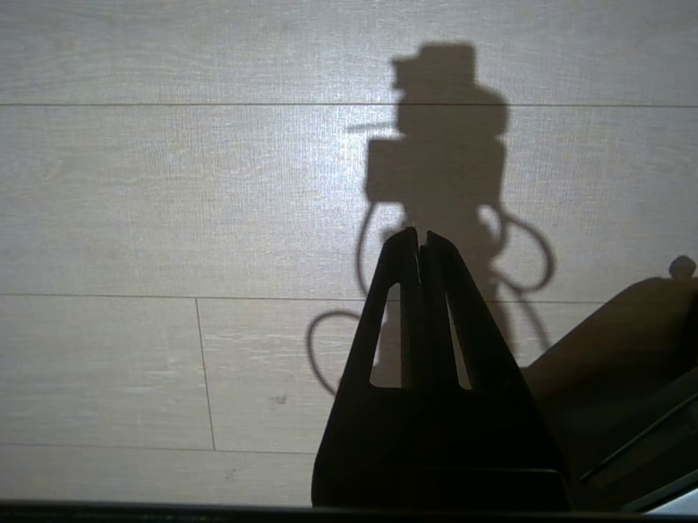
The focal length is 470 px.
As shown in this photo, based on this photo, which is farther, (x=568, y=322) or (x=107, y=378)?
(x=107, y=378)

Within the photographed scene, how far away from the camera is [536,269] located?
0.478 m

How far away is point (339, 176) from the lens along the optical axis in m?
0.468

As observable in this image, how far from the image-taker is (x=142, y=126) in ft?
1.548

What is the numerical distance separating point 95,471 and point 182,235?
1.140 feet

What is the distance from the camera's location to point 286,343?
52.9 cm

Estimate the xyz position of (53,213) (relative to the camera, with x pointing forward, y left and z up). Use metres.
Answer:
(0.509, 0.308, 0.051)

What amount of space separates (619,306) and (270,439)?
427 mm

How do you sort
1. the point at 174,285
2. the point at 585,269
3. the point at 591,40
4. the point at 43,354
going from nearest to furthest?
the point at 591,40 < the point at 585,269 < the point at 174,285 < the point at 43,354

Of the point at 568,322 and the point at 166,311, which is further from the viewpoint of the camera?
the point at 166,311

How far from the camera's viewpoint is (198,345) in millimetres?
541

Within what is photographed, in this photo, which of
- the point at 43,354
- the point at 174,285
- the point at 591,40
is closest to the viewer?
the point at 591,40

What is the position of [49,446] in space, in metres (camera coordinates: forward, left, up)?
(0.606, 0.374, -0.232)

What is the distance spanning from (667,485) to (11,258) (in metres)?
0.631

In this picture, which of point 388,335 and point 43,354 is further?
point 43,354

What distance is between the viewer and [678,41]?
0.403 m

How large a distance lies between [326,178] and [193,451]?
0.378m

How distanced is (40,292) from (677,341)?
701mm

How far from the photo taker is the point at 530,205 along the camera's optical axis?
1.506 feet

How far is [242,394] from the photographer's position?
55.5cm

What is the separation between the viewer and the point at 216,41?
0.442 m

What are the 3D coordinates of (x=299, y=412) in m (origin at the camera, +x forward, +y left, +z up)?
(0.556, 0.057, -0.178)

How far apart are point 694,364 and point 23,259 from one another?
0.714 meters
